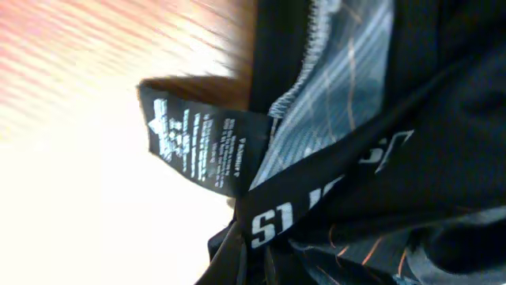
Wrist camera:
[INFO] the small label at (208,138) camera depth: 9.8 cm
[INFO] the small label at (208,138) breadth: 4.6 cm
